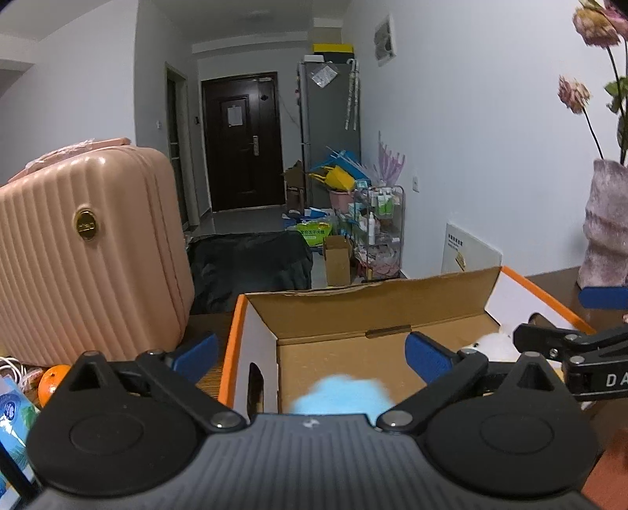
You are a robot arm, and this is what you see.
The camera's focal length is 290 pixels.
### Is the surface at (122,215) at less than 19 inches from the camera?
yes

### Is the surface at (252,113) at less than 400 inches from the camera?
yes

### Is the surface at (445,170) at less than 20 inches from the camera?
no

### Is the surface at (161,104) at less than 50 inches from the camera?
no

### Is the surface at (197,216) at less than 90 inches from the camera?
no

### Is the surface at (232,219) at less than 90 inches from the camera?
no

